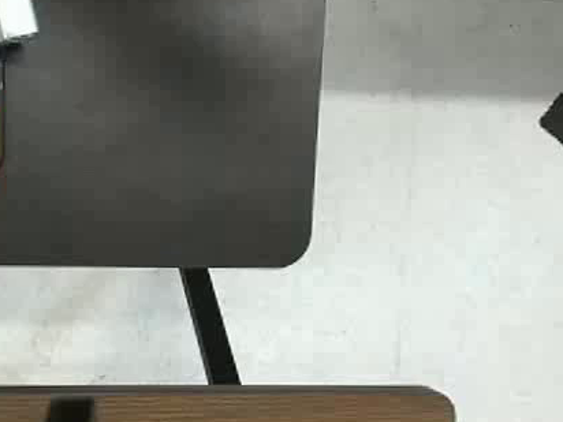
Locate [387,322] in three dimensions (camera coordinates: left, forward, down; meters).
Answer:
(-0.140, 1.346, 0.151)

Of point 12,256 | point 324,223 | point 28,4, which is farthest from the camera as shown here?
point 324,223

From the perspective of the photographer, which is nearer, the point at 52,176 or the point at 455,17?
the point at 52,176

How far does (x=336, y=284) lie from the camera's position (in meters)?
1.318

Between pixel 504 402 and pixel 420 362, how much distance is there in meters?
0.147

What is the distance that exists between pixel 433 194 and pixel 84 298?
0.478 metres

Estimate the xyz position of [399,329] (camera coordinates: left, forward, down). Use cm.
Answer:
(-15.7, 135.2, 16.1)

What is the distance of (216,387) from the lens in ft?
1.700

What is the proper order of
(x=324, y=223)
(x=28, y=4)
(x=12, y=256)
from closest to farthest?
(x=28, y=4)
(x=12, y=256)
(x=324, y=223)

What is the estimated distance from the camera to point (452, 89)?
1.346 metres

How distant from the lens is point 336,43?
128.9 centimetres

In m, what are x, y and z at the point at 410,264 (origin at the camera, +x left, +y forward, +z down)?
(-0.170, 1.348, 0.073)

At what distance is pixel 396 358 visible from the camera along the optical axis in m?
1.355

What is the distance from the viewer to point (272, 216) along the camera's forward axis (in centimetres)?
50.9

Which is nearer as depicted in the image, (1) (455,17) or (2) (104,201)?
(2) (104,201)

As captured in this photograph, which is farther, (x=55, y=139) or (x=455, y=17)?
(x=455, y=17)

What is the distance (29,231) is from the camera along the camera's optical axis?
0.469m

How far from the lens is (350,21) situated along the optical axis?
1292 millimetres

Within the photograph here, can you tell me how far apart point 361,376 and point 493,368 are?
0.196 meters

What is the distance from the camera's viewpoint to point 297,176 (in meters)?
0.511

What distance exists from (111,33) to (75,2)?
0.021m

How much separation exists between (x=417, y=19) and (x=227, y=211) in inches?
34.58

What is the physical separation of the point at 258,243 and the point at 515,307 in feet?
3.163
